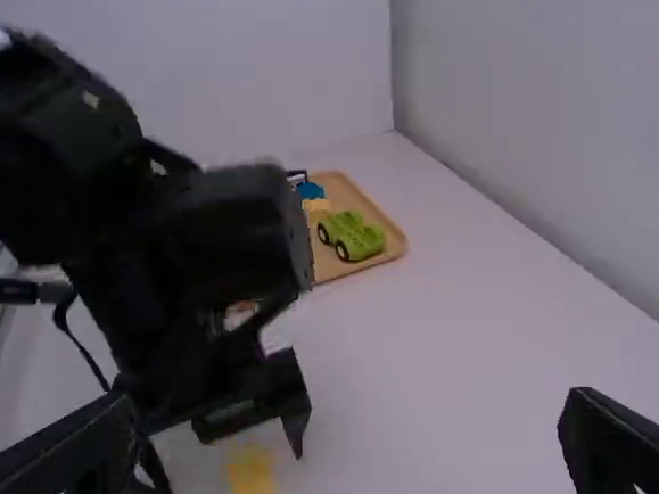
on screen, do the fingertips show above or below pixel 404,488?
Above.
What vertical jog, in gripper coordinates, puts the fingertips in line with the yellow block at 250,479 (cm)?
Down by 25.3 centimetres.
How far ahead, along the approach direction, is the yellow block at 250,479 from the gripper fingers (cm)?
17.3 centimetres.
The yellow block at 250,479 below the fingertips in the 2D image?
Yes.
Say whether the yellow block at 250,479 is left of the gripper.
Yes.
